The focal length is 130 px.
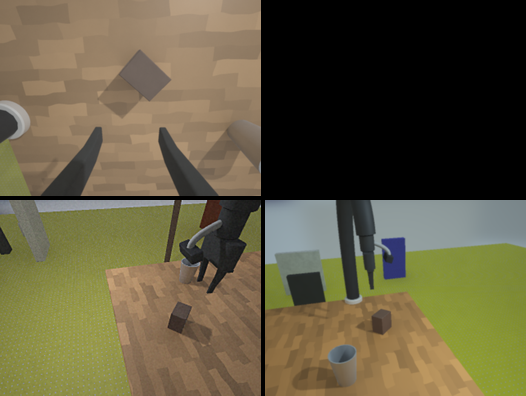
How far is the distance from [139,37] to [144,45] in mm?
17

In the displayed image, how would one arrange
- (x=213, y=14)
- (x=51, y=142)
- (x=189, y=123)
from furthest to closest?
1. (x=51, y=142)
2. (x=189, y=123)
3. (x=213, y=14)

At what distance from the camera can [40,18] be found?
0.241 m

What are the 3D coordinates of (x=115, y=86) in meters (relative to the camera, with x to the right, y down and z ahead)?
(-0.032, -0.024, 0.281)

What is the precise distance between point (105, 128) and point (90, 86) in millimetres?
106

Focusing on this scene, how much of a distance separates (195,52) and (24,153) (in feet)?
1.538

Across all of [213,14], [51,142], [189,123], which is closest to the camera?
[213,14]

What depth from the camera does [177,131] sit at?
313 mm

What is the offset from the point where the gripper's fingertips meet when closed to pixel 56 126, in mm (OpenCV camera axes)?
(-175, 39, 209)

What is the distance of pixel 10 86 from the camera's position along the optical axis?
284 mm

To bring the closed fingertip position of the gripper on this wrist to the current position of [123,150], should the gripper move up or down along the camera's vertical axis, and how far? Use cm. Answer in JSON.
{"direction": "down", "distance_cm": 10.2}

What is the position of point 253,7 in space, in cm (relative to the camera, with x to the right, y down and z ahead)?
(21.4, -15.7, 23.0)

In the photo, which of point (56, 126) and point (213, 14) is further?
point (56, 126)

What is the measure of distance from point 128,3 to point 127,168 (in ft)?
1.232

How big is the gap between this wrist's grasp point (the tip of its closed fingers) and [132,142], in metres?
0.233

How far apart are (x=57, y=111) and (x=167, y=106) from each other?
9.78 inches

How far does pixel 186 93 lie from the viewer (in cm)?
28.3

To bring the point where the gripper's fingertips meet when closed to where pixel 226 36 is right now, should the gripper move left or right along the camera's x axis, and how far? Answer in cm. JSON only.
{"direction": "right", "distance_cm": 17.8}

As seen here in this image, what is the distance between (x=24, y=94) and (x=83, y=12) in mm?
215

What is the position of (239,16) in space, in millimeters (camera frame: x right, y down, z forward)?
(193, -144, 235)

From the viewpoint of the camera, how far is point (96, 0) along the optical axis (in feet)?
0.757

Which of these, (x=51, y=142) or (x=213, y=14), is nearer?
(x=213, y=14)

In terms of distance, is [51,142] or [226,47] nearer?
[226,47]

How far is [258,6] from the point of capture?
22.9 centimetres

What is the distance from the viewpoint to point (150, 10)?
0.769 ft

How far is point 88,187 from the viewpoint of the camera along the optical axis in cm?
37.9

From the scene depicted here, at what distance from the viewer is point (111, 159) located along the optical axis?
345mm
